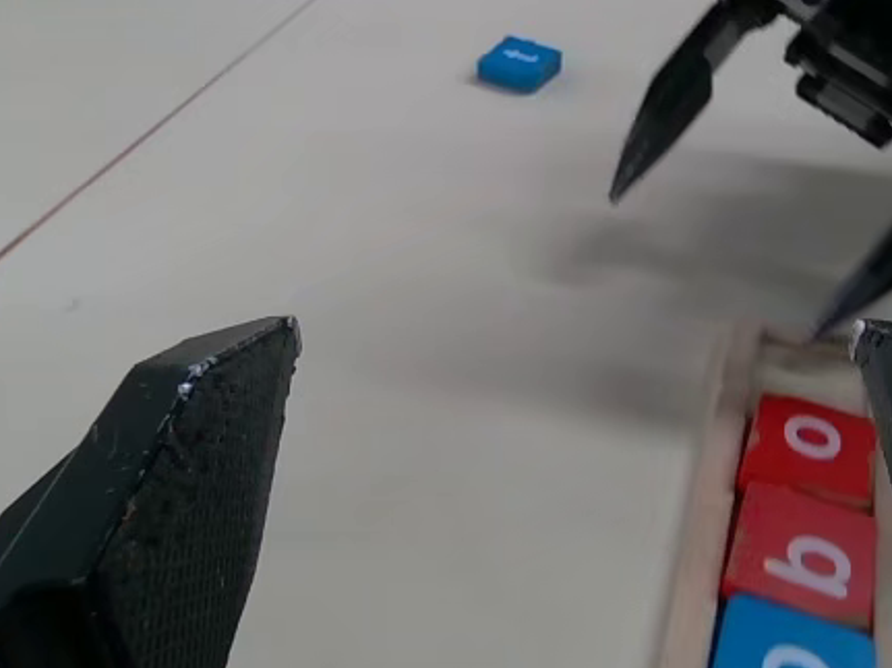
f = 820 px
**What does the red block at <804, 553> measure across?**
0.031 m

